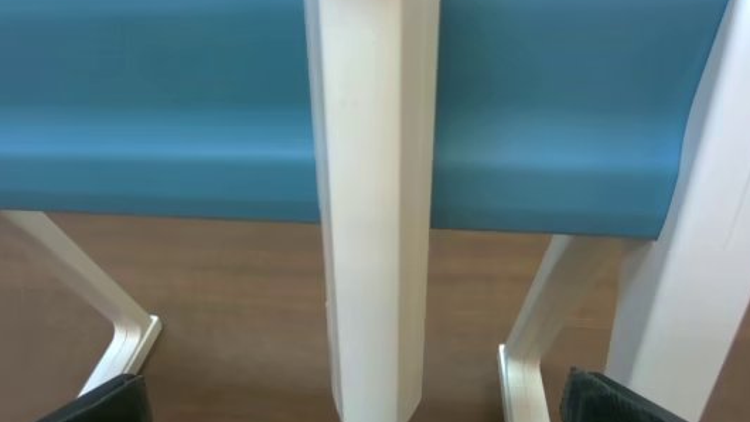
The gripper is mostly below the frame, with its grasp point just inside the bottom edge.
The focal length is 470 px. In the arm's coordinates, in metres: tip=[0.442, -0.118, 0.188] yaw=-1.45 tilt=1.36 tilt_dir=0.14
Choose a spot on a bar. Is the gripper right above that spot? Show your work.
Bar: at (377, 191)
Where the gripper would land: below the image
Gap right in the image: about 0.004 m
Gap up in the image: about 0.035 m
Image right, in the arm's axes = (cos(yaw), sin(yaw)) = (cos(-1.45), sin(-1.45)) = (0.121, -0.993)
Image up, in the arm's axes = (-sin(yaw), cos(yaw)) = (0.993, 0.121)
Move = gap right * image right + gap up * image up = 0.004 * (0.121, -0.993) + 0.035 * (0.993, 0.121) = (0.035, 0.000) m
Goal = tip + move = (0.442, -0.118) + (0.035, 0.000) = (0.477, -0.118) m
Distance to move = sqrt(0.035^2 + 0.000^2) = 0.035 m
Lined up (within 0.02 m)? 0.035 >= 0.02, so no
